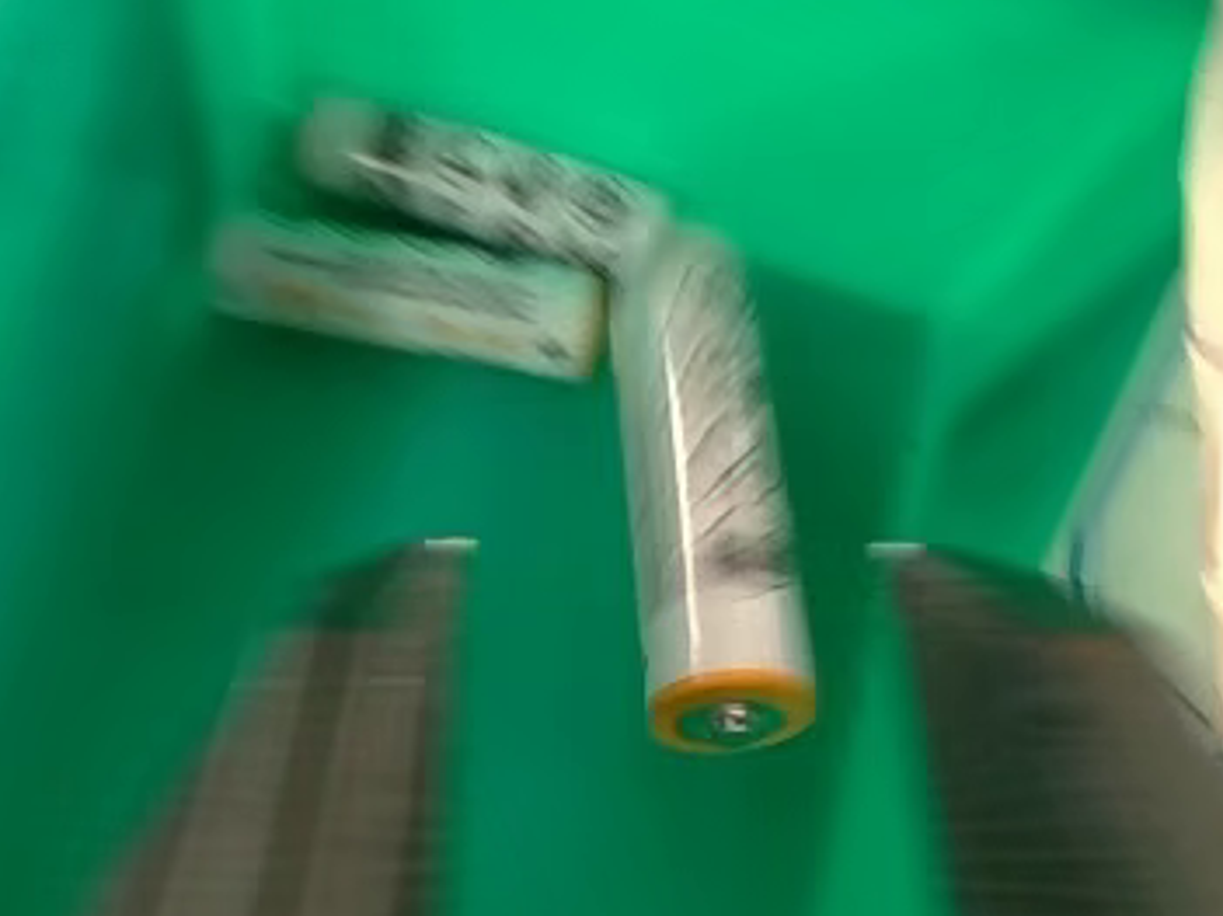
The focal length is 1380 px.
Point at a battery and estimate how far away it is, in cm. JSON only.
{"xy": [709, 506], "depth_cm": 16.6}
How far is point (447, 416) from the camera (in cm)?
19.4
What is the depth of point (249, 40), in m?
0.19
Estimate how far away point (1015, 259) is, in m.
0.18
